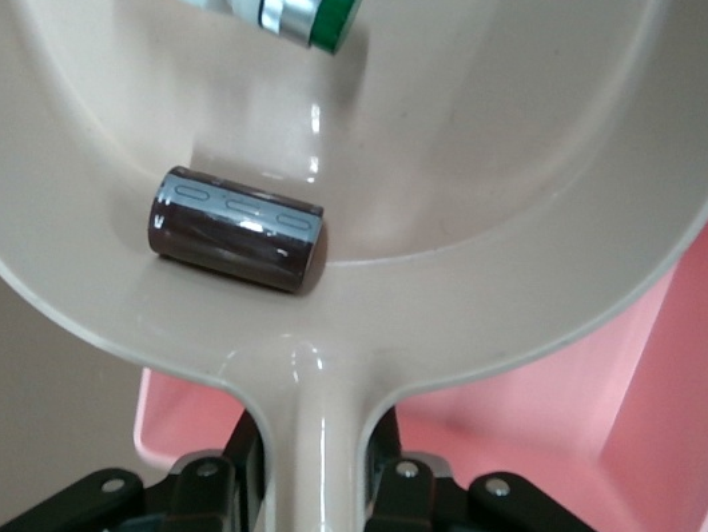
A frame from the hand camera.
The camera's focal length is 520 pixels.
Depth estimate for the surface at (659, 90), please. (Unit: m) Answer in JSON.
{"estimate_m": 0.151}
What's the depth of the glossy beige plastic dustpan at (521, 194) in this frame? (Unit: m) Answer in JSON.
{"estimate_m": 0.175}
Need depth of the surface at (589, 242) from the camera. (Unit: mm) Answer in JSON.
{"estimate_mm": 152}
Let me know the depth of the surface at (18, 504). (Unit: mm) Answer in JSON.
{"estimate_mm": 428}
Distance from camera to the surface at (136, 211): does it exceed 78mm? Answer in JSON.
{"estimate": true}
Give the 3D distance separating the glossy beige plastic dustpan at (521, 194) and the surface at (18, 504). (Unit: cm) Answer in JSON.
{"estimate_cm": 47.4}
